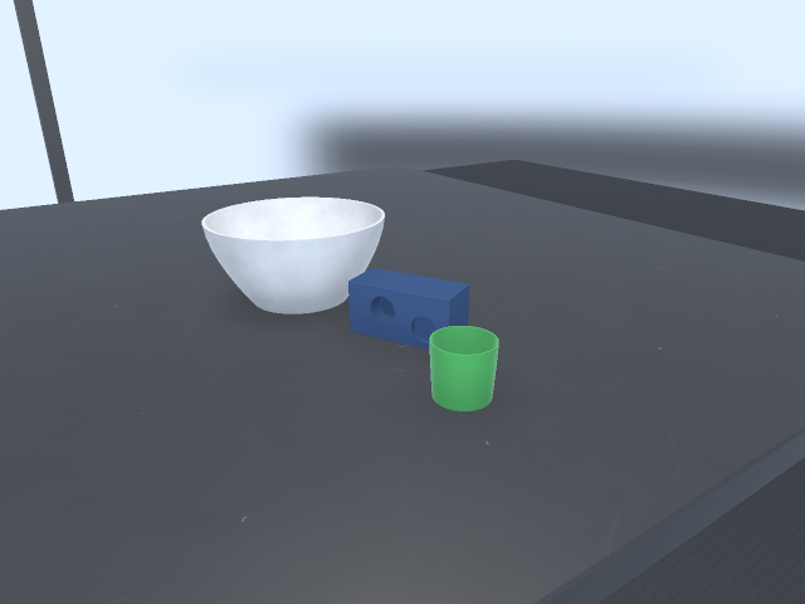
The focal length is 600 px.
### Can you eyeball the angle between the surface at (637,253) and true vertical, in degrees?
90

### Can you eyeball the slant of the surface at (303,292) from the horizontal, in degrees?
60

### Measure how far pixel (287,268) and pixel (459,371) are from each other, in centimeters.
20.6

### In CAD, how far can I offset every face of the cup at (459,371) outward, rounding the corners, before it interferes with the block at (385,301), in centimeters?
4.2

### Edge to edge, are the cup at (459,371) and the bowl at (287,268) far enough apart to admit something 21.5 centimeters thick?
No

